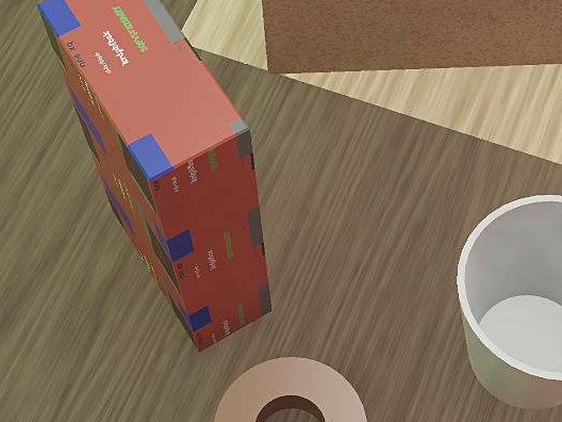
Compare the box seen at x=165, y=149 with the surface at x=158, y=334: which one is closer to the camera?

The box seen at x=165, y=149.

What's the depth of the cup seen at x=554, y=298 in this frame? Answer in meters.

Approx. 0.536 m.

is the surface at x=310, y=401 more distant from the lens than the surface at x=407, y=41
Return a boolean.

False

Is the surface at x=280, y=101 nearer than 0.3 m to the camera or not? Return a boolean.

False

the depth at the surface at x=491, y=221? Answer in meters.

Approx. 0.478 m.

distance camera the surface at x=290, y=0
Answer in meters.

Approx. 0.554 m.

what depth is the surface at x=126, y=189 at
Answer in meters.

Approx. 0.468 m.

